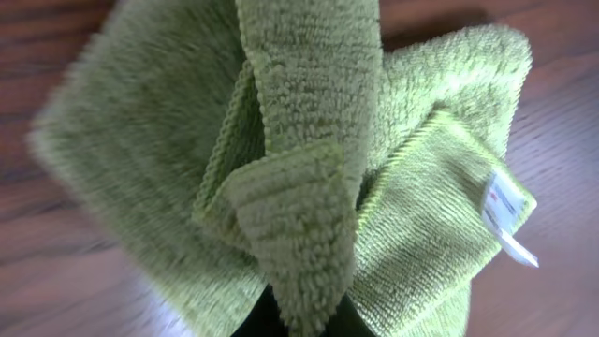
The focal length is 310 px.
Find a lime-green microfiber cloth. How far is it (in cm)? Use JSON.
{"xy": [302, 141], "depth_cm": 7.5}
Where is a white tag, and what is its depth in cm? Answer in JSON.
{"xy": [504, 197], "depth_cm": 12.7}
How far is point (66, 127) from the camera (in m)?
0.090
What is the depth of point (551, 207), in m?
0.193
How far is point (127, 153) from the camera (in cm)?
9.5
